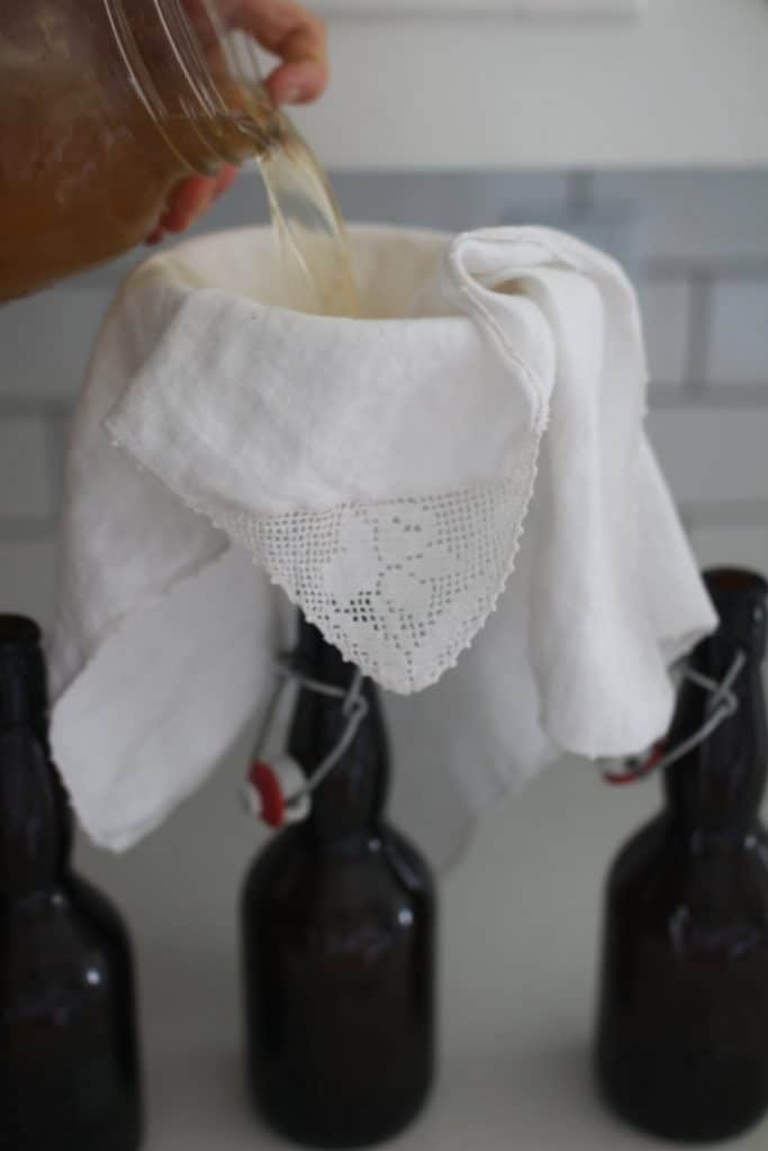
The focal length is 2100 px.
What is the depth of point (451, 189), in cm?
101.5
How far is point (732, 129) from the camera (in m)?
0.781
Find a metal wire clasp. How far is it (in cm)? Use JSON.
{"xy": [280, 766], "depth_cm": 79.9}
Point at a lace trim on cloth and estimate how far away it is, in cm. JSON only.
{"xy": [395, 571], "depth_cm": 67.8}
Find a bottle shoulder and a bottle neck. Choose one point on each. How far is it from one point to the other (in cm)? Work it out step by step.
Bottle shoulder: pixel (337, 872), depth ≈ 81.3 cm
Bottle neck: pixel (324, 732), depth ≈ 80.2 cm
Difference across the image ≈ 5.5 cm
Depth difference = 81.3 - 80.2 = 1.1 cm
Straight-line distance = sqrt(difference across the image^2 + depth difference^2) = sqrt(5.5^2 + 1.1^2) = 5.6 cm
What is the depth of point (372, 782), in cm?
81.0
